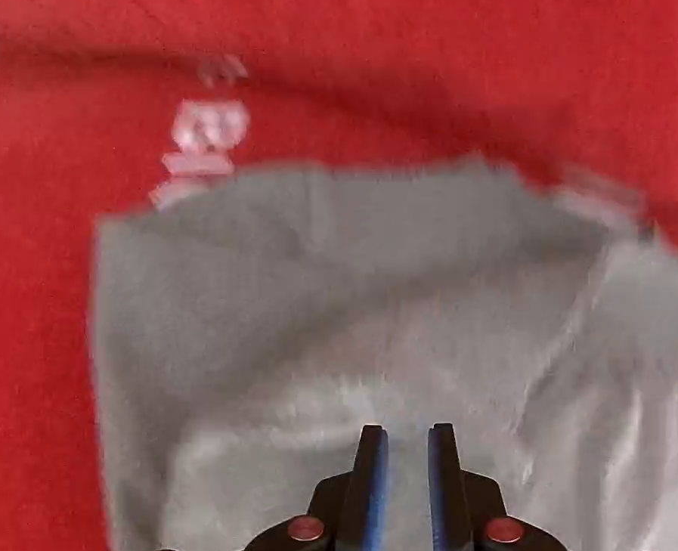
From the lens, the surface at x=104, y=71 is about 22.2 cm away.
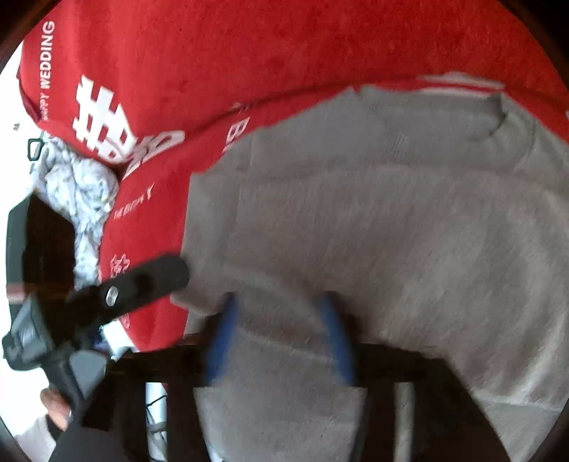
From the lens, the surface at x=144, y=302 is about 8.1 cm away.
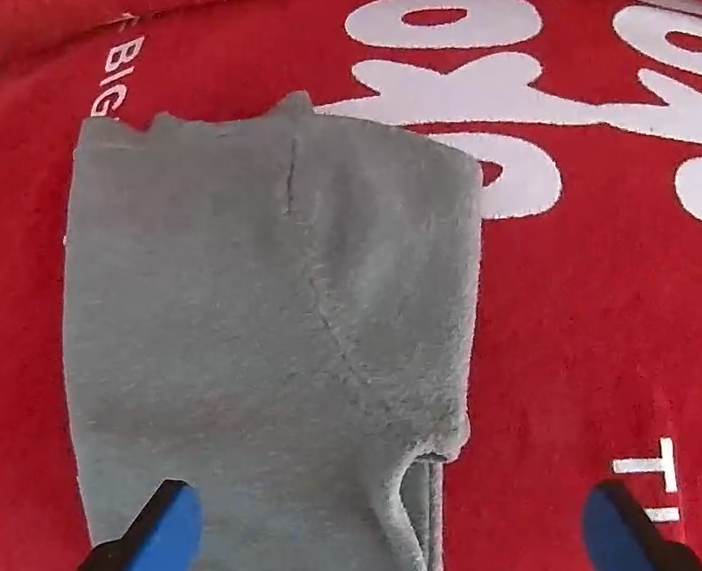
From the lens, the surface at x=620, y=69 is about 33.9 cm away.
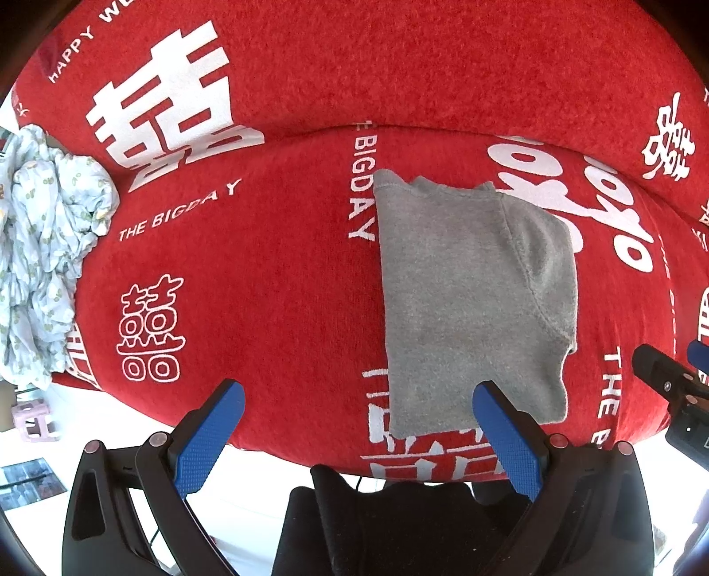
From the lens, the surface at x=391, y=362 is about 25.9 cm away.
